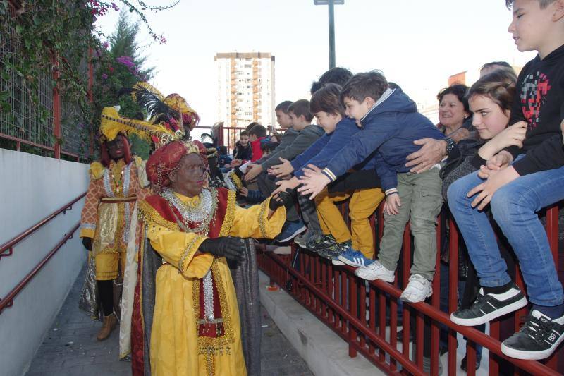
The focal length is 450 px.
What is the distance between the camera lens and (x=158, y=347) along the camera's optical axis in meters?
2.89

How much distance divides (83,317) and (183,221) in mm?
3374

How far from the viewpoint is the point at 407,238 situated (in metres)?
2.82

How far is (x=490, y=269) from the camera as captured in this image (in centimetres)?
201

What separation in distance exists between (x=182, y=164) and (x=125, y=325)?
152 centimetres

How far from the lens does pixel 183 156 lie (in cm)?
311

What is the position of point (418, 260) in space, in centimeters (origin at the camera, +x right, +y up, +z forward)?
(78, -41, 255)

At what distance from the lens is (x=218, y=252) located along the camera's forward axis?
103 inches

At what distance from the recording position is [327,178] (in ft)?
8.55

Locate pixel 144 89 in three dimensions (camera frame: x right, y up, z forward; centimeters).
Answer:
(-142, 101, 458)

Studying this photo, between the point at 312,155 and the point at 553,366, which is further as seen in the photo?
the point at 312,155

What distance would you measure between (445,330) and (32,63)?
434 centimetres

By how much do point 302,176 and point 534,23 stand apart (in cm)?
142

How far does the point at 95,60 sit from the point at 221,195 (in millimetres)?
5942

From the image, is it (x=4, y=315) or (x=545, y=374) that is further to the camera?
(x=4, y=315)

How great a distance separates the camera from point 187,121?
4699mm

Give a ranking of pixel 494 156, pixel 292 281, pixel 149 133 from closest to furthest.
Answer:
pixel 494 156
pixel 149 133
pixel 292 281

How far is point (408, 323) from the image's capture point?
9.24 ft

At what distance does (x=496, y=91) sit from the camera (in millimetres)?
2334

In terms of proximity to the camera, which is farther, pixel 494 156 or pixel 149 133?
pixel 149 133

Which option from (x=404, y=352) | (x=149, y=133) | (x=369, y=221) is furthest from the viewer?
(x=149, y=133)

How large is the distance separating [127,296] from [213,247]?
139 centimetres

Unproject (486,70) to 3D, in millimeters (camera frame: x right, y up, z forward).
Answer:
(1507, 864, 3291)
